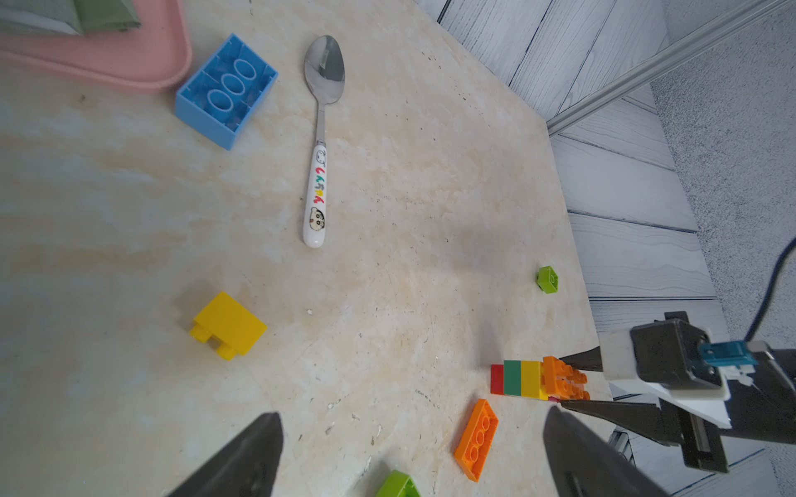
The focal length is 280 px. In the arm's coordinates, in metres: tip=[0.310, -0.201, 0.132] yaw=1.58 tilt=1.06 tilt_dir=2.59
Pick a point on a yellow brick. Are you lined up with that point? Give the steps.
Yellow brick: pixel (228, 325)
Where the gripper would land, going straight down: (278, 400)
Gap right in the image: about -0.039 m
Gap up in the image: about 0.037 m
Image right, in the arm's axes = (cos(yaw), sin(yaw)) = (cos(1.58), sin(1.58)) = (-0.009, 1.000)
Image up, in the arm's axes = (-sin(yaw), cos(yaw)) = (-1.000, -0.009)
Move = gap right * image right + gap up * image up = -0.039 * (-0.009, 1.000) + 0.037 * (-1.000, -0.009) = (-0.037, -0.039) m
Target = tip + move = (0.310, -0.201) + (-0.037, -0.039) = (0.273, -0.240) m
Length of the move = sqrt((-0.037)^2 + (-0.039)^2) = 0.054 m
Lined up (within 0.02 m)? 0.054 >= 0.02, so no
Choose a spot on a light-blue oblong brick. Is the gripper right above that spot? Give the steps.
Light-blue oblong brick: pixel (226, 90)
Where the gripper would land, going straight down: (278, 400)
Gap right in the image: about -0.068 m
Gap up in the image: about 0.169 m
Image right, in the arm's axes = (cos(yaw), sin(yaw)) = (cos(1.58), sin(1.58)) = (-0.009, 1.000)
Image up, in the arm's axes = (-sin(yaw), cos(yaw)) = (-1.000, -0.009)
Move = gap right * image right + gap up * image up = -0.068 * (-0.009, 1.000) + 0.169 * (-1.000, -0.009) = (-0.168, -0.070) m
Target = tip + move = (0.310, -0.201) + (-0.168, -0.070) = (0.142, -0.271) m
Length of the move = sqrt((-0.168)^2 + (-0.070)^2) = 0.182 m
Lined up (within 0.02 m)? 0.182 >= 0.02, so no
